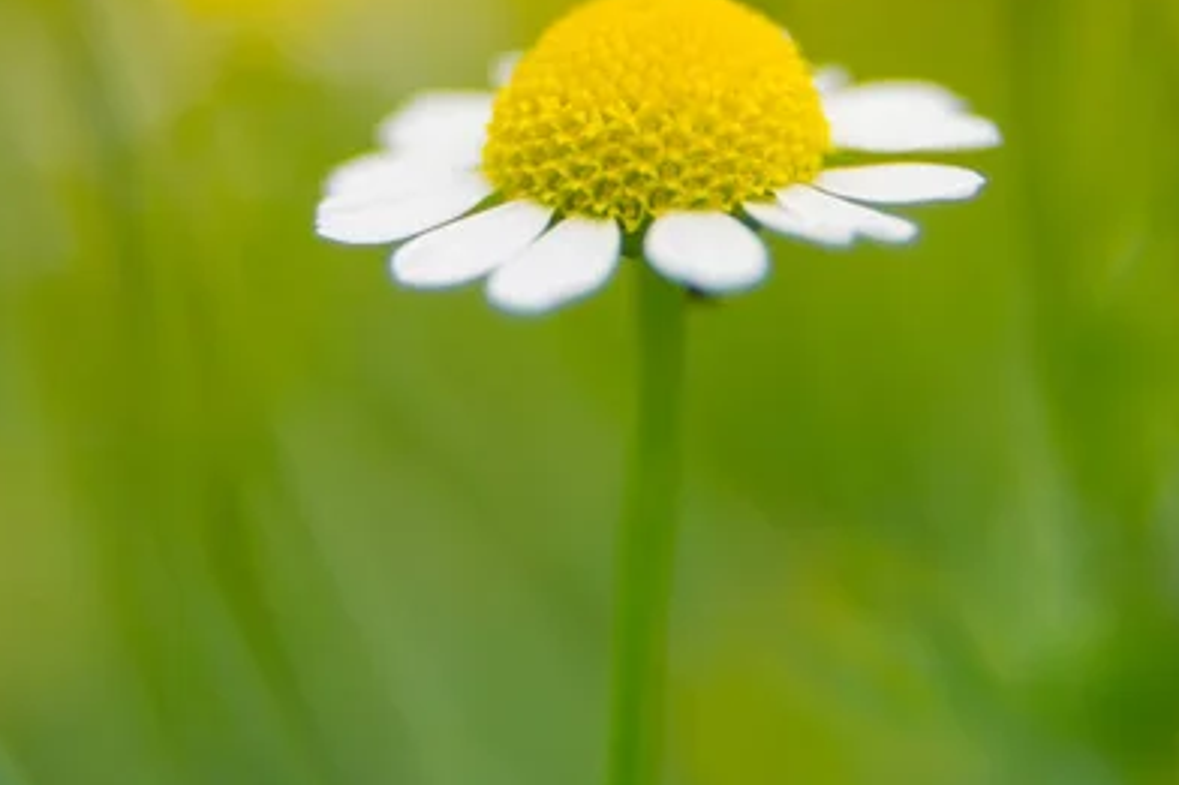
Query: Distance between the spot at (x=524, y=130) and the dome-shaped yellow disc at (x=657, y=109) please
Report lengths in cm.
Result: 0.4 cm
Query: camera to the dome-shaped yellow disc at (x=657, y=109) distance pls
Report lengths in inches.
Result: 3.4 in
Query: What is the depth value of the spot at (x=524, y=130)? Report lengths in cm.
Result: 8.9 cm
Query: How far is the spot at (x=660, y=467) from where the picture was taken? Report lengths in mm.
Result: 81 mm
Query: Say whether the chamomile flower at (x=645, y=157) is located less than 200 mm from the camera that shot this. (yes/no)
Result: Yes
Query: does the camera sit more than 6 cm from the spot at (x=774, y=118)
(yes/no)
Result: Yes
